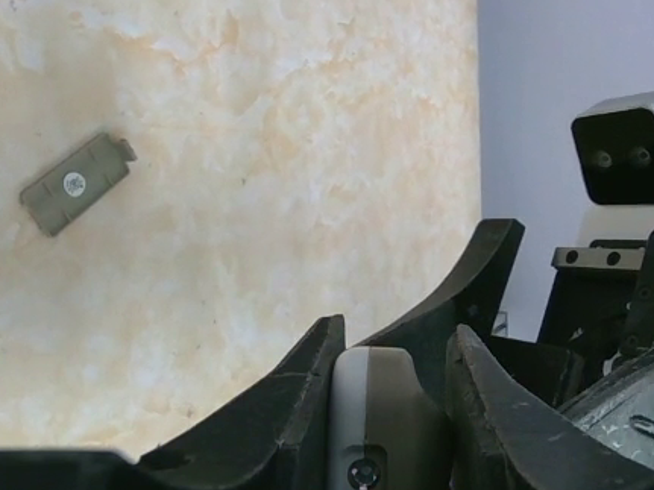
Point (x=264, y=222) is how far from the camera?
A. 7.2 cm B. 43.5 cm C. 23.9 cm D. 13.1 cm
B. 43.5 cm
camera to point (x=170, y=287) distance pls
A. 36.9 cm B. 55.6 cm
A. 36.9 cm
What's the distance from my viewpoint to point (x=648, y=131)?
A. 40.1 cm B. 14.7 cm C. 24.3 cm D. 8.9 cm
C. 24.3 cm
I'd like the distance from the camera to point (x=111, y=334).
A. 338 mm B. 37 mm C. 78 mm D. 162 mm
A. 338 mm
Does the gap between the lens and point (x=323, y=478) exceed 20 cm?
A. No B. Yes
A. No
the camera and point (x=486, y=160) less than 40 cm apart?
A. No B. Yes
A. No
